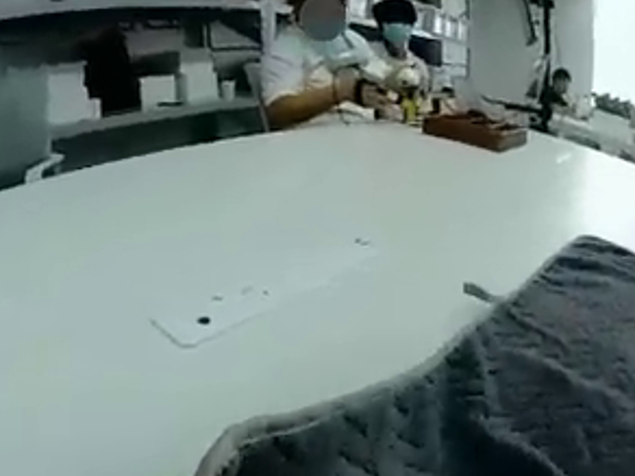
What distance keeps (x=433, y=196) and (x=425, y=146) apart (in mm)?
481

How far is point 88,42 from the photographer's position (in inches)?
96.27

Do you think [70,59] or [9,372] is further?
[70,59]

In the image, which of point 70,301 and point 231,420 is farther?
point 70,301

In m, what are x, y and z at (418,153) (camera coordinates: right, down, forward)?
(0.248, -0.202, 1.073)

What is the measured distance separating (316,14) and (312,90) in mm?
369

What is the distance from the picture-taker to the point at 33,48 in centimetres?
222.2

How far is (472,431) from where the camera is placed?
0.839ft

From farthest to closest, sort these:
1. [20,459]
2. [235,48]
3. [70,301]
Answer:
1. [235,48]
2. [70,301]
3. [20,459]

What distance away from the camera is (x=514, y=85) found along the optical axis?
5173mm

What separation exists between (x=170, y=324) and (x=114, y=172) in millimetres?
565

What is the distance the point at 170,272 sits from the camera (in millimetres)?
435

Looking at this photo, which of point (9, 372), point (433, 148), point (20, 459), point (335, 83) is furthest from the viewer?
point (335, 83)

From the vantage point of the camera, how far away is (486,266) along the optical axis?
1.649 ft

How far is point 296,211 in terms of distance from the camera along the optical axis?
2.032 ft

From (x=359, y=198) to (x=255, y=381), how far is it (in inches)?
17.33

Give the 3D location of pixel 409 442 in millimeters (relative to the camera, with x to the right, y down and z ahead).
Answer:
(60, 116, 249)

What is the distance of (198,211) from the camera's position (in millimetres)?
602

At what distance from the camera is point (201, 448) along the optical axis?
23.5cm

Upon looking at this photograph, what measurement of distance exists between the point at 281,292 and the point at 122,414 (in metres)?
0.193

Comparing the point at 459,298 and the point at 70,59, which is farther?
the point at 70,59

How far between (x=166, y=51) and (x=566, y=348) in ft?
10.629

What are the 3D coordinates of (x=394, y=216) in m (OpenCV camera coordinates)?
(0.107, -0.031, 0.630)
